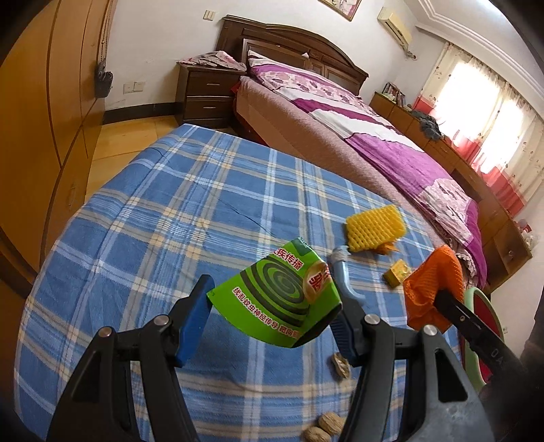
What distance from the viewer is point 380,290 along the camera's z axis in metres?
0.227

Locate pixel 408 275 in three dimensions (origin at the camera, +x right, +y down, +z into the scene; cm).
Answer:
(19.4, 7.0, 23.9)

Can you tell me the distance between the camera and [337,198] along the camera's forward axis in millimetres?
328

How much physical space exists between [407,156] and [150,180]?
4.607 feet

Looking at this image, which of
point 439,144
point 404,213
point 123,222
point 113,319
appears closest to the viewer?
point 113,319

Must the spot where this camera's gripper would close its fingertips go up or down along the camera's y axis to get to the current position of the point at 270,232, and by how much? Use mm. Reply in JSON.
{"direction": "up", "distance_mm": 27}

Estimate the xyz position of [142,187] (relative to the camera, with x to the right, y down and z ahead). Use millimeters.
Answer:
(-149, -45, 210)

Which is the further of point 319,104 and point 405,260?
point 319,104

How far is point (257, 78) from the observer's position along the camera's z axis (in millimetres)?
1306

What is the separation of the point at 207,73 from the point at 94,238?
148.3cm

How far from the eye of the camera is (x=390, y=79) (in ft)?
7.990

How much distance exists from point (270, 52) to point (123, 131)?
1.400 meters

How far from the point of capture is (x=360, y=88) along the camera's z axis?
2.278 m

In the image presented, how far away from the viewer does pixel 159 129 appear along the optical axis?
1.327m

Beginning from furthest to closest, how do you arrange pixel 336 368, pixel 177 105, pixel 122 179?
pixel 177 105 > pixel 122 179 > pixel 336 368

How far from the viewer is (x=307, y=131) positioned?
95.0 cm

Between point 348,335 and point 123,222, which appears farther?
point 123,222

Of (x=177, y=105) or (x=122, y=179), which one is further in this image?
(x=177, y=105)

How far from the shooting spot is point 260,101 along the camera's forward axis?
1.173m

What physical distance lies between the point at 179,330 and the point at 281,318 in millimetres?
54

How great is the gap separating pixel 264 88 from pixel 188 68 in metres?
0.552

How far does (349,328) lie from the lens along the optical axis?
72mm

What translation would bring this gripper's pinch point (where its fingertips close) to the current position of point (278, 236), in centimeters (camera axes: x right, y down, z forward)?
(1.1, -2.2, 10.2)

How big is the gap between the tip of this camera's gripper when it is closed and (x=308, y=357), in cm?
8.9

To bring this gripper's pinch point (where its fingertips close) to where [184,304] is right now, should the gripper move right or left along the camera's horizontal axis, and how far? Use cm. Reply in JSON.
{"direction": "left", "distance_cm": 3.9}

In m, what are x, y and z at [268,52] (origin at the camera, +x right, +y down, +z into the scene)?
(-0.010, -1.521, 1.383)

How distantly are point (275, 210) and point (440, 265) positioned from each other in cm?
19.6
